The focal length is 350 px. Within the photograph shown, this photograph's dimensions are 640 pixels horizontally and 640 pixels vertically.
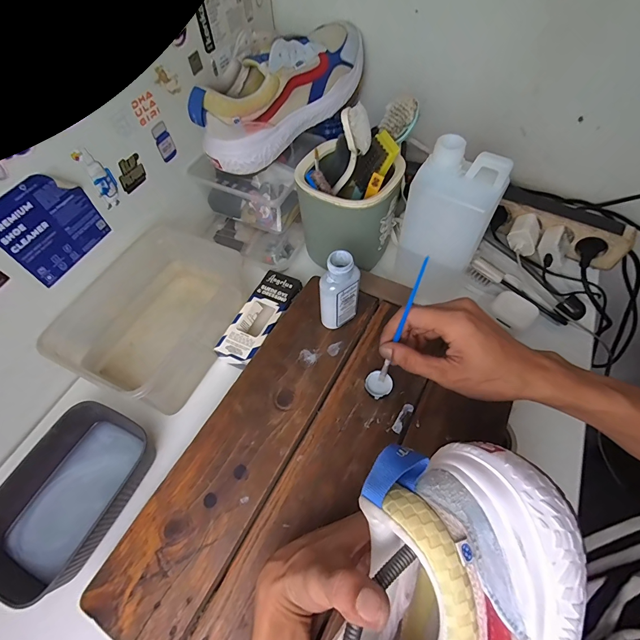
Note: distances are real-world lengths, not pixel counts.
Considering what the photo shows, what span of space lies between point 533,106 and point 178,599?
2.449 feet

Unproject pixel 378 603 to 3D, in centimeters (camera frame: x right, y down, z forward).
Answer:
(2.9, 14.0, 17.3)

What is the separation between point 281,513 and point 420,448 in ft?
0.50

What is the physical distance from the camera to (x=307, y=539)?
27.3 cm

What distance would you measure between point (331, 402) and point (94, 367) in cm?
29.8

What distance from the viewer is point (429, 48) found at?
20.65 inches

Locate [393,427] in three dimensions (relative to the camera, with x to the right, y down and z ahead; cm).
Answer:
(7.8, 11.4, 37.2)

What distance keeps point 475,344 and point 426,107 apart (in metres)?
0.48

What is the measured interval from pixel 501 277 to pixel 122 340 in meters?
0.53

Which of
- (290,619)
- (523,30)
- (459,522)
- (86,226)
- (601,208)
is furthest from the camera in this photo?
(601,208)

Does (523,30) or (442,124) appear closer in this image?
(523,30)

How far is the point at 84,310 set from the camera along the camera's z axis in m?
0.44

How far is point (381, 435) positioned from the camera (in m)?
0.37

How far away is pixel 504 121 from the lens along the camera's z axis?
0.56 m

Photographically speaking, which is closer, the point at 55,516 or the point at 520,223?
the point at 55,516

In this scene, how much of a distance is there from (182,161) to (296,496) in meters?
0.46

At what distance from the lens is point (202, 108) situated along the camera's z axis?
419 millimetres

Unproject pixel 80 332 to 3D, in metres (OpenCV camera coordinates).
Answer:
(-0.294, 0.015, 0.430)

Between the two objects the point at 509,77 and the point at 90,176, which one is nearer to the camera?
the point at 90,176

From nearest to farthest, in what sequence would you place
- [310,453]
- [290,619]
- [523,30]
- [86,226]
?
[290,619] < [310,453] < [86,226] < [523,30]

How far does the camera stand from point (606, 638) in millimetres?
319

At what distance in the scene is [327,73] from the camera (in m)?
0.48

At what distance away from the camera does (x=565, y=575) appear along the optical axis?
0.582ft
